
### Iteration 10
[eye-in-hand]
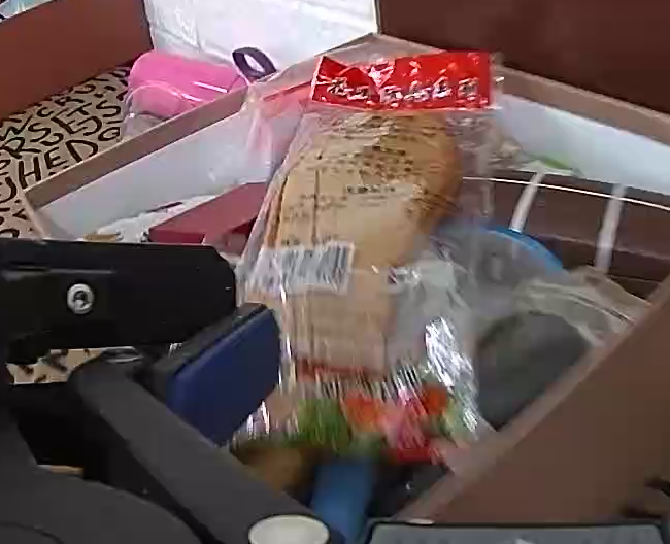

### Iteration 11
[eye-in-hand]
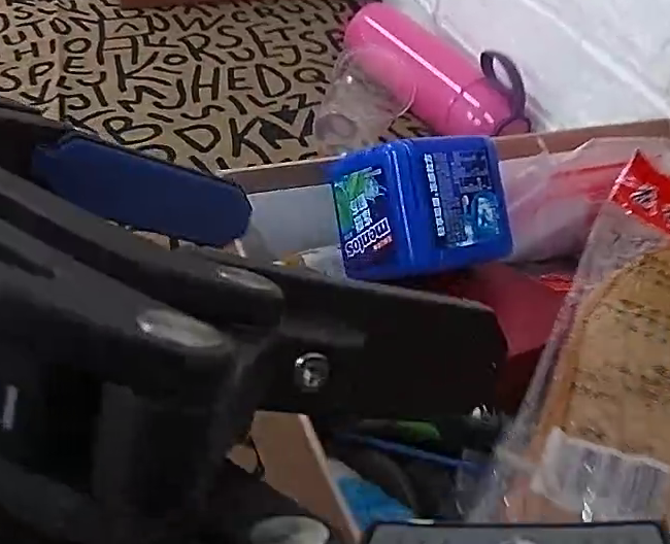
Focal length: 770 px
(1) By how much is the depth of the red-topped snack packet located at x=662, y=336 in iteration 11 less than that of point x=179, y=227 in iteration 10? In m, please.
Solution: 0.124 m
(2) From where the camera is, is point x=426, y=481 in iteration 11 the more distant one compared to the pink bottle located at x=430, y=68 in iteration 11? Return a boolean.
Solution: false
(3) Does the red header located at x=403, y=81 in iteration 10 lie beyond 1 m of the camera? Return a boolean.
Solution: false
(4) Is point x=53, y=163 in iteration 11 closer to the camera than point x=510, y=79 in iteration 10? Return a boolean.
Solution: true
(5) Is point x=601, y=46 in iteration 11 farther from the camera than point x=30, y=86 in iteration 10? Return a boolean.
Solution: false
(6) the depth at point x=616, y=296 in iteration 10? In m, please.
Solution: roughly 0.265 m
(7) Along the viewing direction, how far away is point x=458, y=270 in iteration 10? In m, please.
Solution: roughly 0.278 m
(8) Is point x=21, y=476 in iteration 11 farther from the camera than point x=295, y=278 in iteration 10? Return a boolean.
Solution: false
